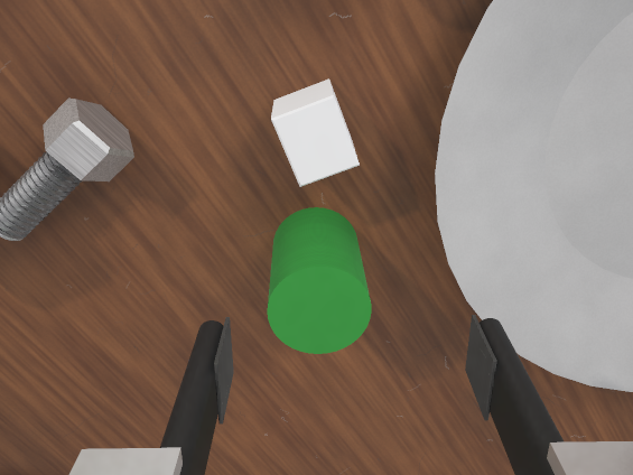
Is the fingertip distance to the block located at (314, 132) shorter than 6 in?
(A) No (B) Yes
B
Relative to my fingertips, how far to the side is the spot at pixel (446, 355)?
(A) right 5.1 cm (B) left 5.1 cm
A
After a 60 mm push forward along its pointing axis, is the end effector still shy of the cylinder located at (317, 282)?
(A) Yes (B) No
B
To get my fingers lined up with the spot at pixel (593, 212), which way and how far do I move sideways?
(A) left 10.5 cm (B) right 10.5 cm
B
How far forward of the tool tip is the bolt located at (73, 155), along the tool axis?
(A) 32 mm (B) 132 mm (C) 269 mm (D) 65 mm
D
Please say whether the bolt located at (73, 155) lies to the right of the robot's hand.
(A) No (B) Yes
A
